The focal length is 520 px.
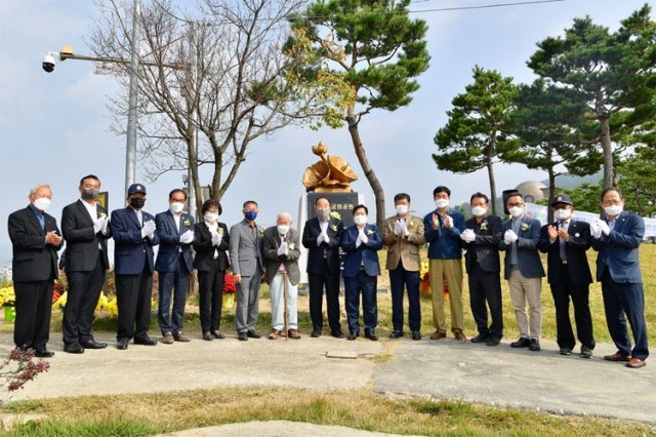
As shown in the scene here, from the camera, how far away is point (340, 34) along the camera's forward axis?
17094mm

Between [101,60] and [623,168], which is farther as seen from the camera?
[623,168]

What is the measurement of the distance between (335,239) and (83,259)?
9.11 feet

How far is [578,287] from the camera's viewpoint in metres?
5.26

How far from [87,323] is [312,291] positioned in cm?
249

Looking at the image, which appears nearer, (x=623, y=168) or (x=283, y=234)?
(x=283, y=234)

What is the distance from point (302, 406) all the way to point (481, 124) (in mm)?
20426

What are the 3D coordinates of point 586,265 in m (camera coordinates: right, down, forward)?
(2.61, 0.47, 5.25)

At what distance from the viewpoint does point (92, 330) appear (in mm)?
6820

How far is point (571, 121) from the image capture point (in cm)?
1630

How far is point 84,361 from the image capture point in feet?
15.9

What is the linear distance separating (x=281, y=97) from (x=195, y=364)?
6968mm

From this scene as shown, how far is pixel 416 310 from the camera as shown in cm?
622

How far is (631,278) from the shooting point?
4879 mm

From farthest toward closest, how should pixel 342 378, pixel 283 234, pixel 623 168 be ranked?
pixel 623 168 > pixel 283 234 > pixel 342 378

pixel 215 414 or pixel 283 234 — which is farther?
pixel 283 234

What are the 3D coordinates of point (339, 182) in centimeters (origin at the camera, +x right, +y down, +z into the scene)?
(21, -63, 907)

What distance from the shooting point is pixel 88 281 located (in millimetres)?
5383

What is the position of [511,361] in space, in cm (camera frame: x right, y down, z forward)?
(176, 136, 497)

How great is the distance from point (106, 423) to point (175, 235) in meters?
3.14

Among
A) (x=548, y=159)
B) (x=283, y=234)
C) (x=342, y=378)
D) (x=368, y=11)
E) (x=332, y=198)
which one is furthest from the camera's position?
(x=548, y=159)

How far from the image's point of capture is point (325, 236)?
621cm

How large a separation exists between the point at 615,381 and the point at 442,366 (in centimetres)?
141
